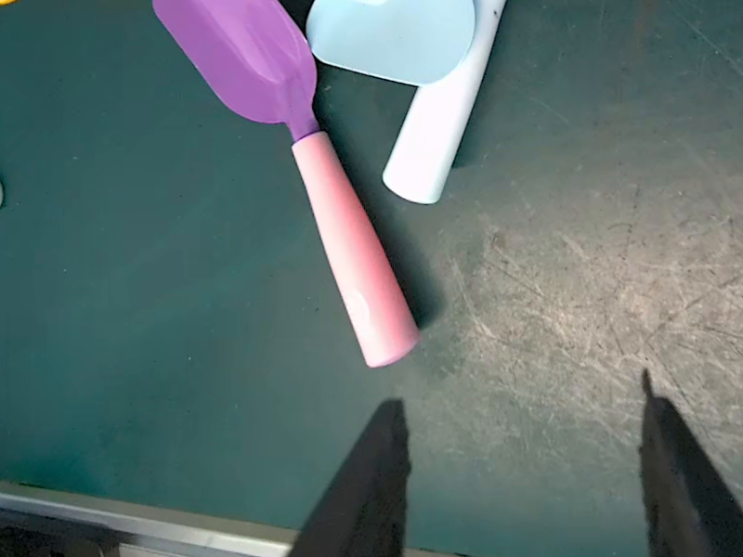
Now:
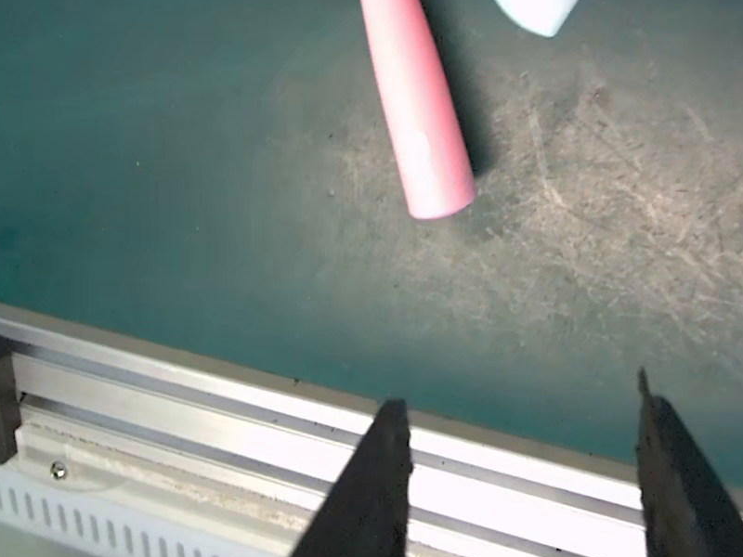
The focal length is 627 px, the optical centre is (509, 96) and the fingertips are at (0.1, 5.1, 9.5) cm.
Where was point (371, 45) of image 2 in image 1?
[321, 232]
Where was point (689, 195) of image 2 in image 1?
[584, 309]
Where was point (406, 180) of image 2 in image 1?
[359, 335]
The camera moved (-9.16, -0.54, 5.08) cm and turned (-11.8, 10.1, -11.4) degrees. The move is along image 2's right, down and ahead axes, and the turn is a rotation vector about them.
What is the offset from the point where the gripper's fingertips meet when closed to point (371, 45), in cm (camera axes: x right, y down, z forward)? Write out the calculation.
Same point in image 1: (321, 232)
Lens distortion: small
Corrected for the turn = (321, 232) rotated by (11.8, -10.1, 11.4) degrees = (185, 53)
Disparity in x = 185 - 371 = -186 px
Pixels from centre = 185 - 509 = -324 px
Depth = (focal length * move right - pixels from centre * move ahead) / disparity = (627 * (-9.16) - (-324) * 5.08) / (-186) = (-5743.32 - (-1645.92)) / (-186) = -4097.4 / (-186) = 22.0 cm
Right of the camera = (x - centre x) * depth / focal length = (371 - 509) * 22.0 / 627 = -4.8 cm
Down from the camera = (y - centre y) * depth / focal length = (45 - 96) * 22.0 / 627 = -1.8 cm
From the fingertips = (right, down, depth) - fingertips = (-4.8, -1.8, 22.0) - (0.1, 5.1, 9.5) = (-4.9, -6.9, 12.5) cm
If I closed now, would that point be between the fingertips? no
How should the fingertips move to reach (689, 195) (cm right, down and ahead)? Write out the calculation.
Same point in image 1: (584, 309)
Lens distortion: small
Corrected for the turn = (584, 309) rotated by (11.8, -10.1, 11.4) degrees = (443, 172)
Disparity in x = 443 - 689 = -246 px
Pixels from centre = 443 - 509 = -66 px
Depth = (focal length * move right - pixels from centre * move ahead) / disparity = (627 * (-9.16) - (-66) * 5.08) / (-246) = (-5743.32 - (-335.28)) / (-246) = -5408.04 / (-246) = 22.0 cm
Right of the camera ≈ 6.3 cm
Down from the camera ≈ 3.2 cm
From the fingertips = (right, down, depth) - fingertips = (6.3, 3.2, 22.0) - (0.1, 5.1, 9.5) = (6.2, -1.9, 12.5) cm
If I closed now, would that point be between the fingertips? no
